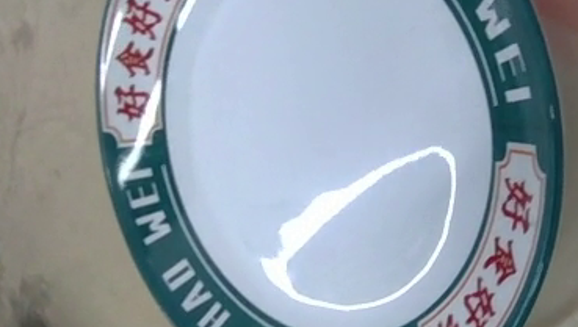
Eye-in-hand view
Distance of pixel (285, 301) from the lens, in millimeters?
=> around 266 mm
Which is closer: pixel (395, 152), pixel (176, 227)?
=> pixel (395, 152)
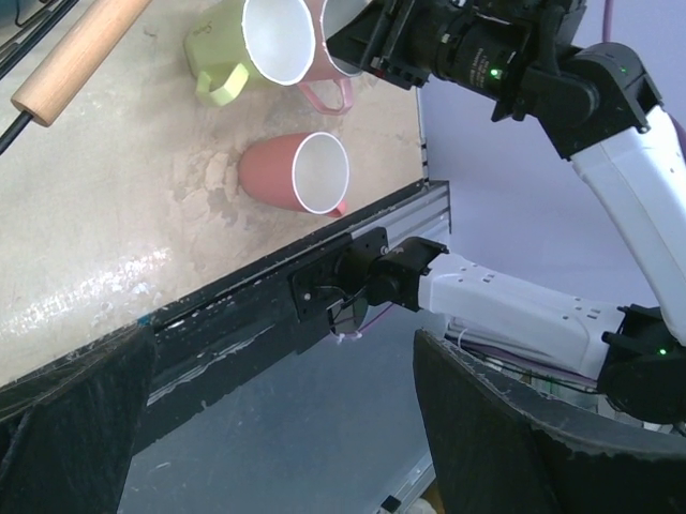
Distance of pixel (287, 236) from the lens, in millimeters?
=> around 582 mm
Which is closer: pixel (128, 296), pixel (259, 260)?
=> pixel (128, 296)
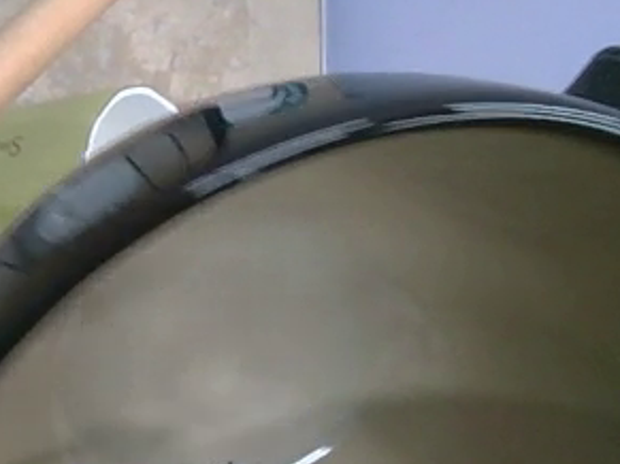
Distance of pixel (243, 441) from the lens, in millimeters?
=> around 145 mm
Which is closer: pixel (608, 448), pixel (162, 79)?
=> pixel (608, 448)
